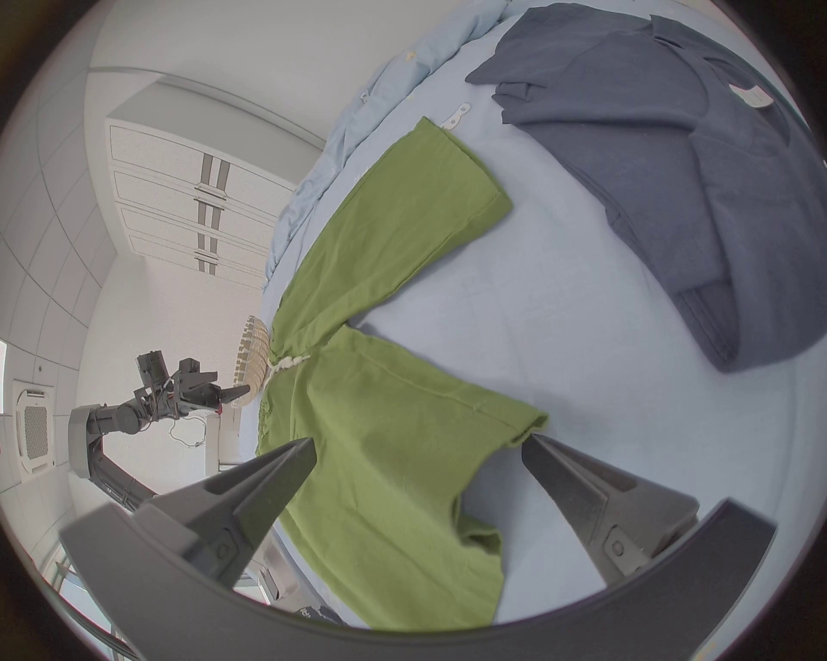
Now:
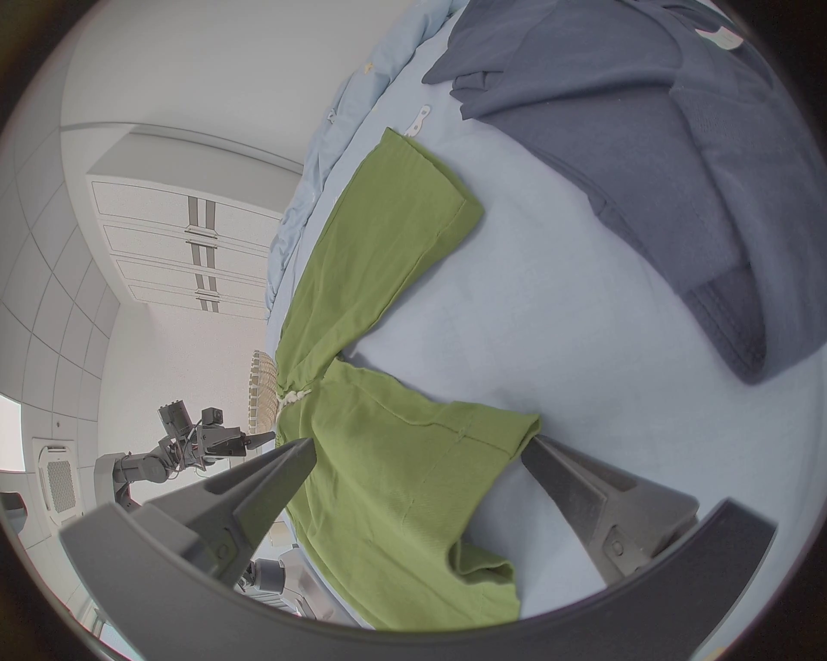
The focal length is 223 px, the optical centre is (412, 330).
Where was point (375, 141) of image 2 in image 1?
[409, 128]
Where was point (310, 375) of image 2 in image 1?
[311, 341]
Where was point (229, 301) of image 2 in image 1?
[228, 265]
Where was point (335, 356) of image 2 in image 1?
[343, 324]
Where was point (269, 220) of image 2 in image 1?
[281, 189]
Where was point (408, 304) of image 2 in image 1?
[427, 280]
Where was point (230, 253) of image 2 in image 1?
[236, 217]
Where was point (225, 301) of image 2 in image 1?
[223, 264]
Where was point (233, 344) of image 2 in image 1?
[225, 309]
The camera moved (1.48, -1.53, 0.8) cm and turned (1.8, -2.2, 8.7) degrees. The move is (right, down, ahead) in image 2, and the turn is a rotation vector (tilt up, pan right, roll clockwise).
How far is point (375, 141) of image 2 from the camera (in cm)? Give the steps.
Match in image 1: (409, 128)
Lens distortion: too large to triangulate
Depth ≈ 28.4 cm
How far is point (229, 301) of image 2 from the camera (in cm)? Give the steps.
Match in image 1: (228, 265)
Lens distortion: too large to triangulate
Depth ≈ 178.1 cm
